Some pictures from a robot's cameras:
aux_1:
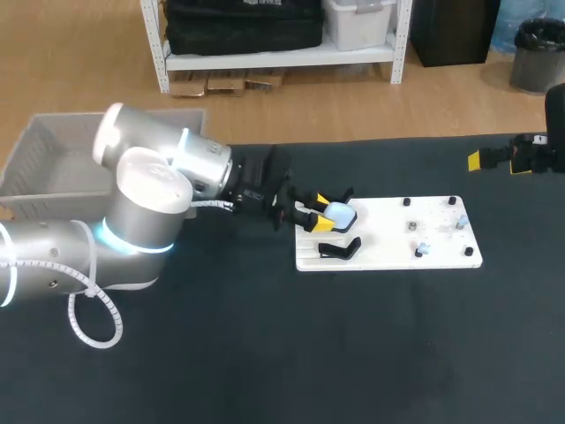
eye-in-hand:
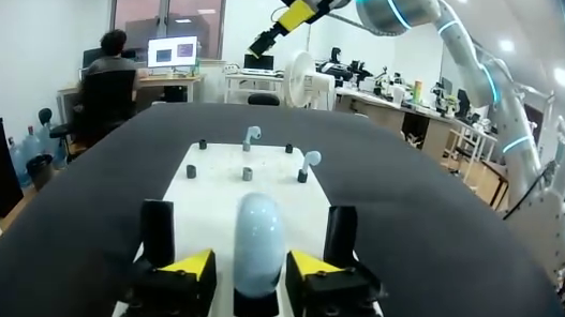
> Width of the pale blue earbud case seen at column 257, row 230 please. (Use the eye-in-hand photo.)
2.3 cm
